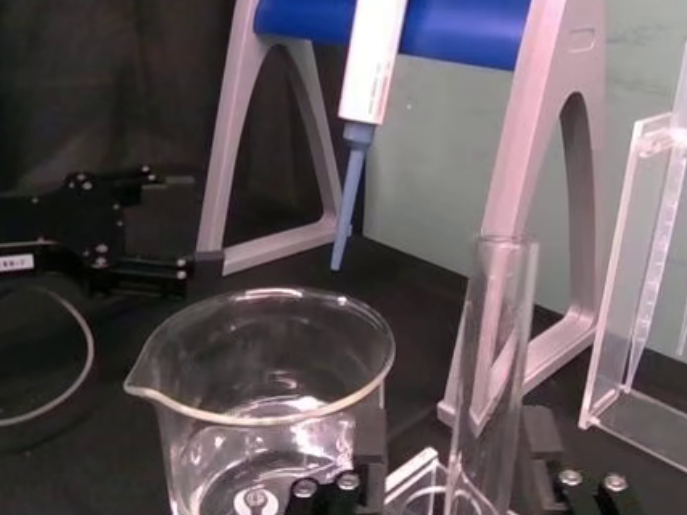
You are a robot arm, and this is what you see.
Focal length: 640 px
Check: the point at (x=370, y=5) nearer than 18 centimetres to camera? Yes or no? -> No.
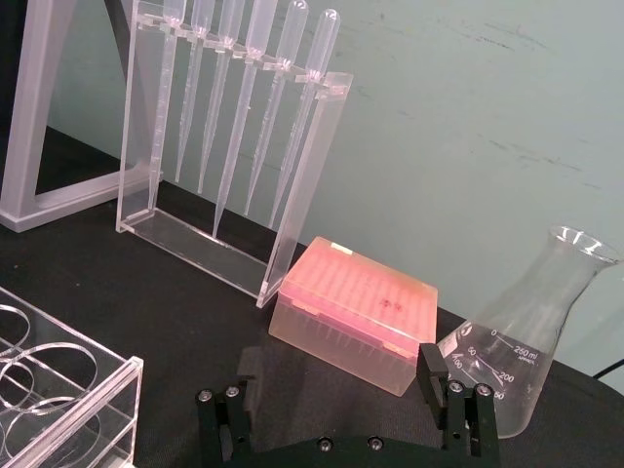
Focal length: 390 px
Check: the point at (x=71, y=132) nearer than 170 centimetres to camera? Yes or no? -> Yes.
